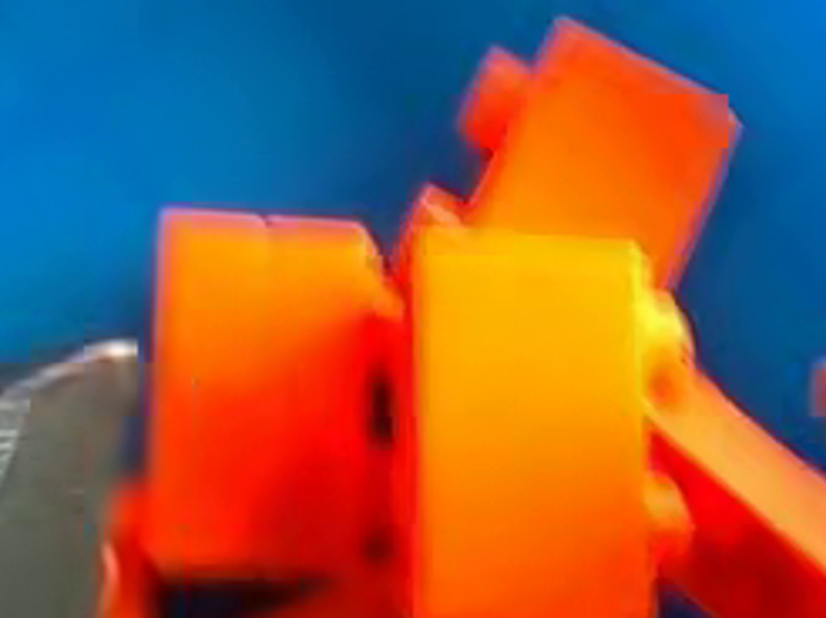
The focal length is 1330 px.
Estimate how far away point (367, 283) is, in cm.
12.2
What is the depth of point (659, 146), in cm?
13.0
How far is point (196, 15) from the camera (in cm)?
14.8
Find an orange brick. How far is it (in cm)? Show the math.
Position in the image: (277, 303)
Edges: (262, 576), (278, 220)
Apparent size = √((278 − 262)² + (576 − 220)²) = 356 px
Physical size ≈ 3.3 cm
Distance from the camera = focal length × physical size / apparent size = 1330 × 3.3 / 356 = 12.3 cm
